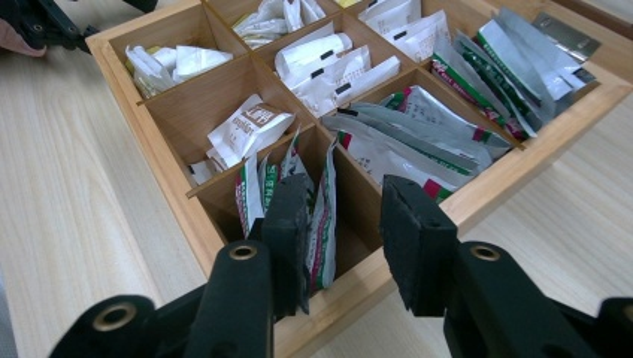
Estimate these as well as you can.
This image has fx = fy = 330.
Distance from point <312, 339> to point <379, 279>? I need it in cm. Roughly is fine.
3cm
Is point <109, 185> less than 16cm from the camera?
no
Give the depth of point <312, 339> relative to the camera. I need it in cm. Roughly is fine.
12cm
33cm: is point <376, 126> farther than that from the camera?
no
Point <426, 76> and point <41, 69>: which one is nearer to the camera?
point <426, 76>
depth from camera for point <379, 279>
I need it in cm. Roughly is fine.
12cm
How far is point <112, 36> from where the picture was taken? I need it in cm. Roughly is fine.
21cm
